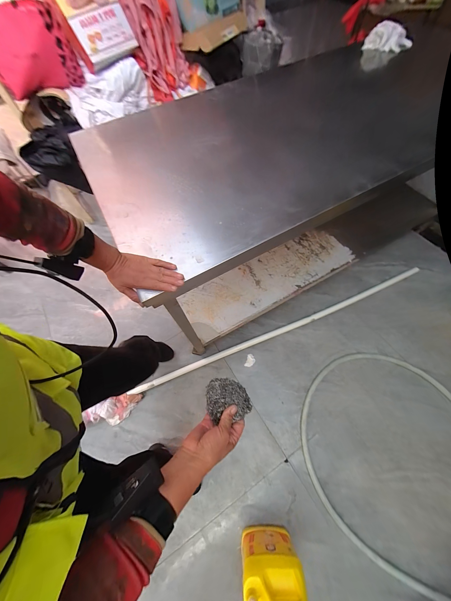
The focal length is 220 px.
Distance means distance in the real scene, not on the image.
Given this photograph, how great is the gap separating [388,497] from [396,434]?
0.849 ft

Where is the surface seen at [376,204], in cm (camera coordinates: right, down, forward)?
(92.4, -58.7, 131.7)

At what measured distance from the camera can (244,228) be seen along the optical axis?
0.559 meters

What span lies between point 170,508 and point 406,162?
0.979 metres

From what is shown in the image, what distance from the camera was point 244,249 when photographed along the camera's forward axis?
52.6 centimetres

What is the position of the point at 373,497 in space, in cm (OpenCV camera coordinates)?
(64.9, 86.8, 94.9)

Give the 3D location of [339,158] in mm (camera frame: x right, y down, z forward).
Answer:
(355, -442, 670)

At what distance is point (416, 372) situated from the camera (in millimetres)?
1130

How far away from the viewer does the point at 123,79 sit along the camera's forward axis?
1309 mm

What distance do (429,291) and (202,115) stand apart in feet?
5.281

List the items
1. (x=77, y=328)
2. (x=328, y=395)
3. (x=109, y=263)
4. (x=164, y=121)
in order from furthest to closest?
(x=77, y=328) > (x=328, y=395) > (x=164, y=121) > (x=109, y=263)

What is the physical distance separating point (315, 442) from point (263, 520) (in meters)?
0.391

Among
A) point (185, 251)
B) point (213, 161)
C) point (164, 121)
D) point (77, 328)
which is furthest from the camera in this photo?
point (77, 328)

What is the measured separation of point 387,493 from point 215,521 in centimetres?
77.0

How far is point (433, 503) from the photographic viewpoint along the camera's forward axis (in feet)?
3.108

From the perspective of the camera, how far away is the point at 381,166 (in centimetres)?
63.8

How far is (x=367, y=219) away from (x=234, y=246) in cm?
130.8

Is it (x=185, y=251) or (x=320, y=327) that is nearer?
(x=185, y=251)

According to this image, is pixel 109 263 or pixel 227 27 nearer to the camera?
pixel 109 263

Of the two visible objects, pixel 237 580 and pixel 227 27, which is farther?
pixel 227 27

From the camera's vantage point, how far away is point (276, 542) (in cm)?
80.7

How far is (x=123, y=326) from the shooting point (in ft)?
4.317

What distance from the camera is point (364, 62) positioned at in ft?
3.517
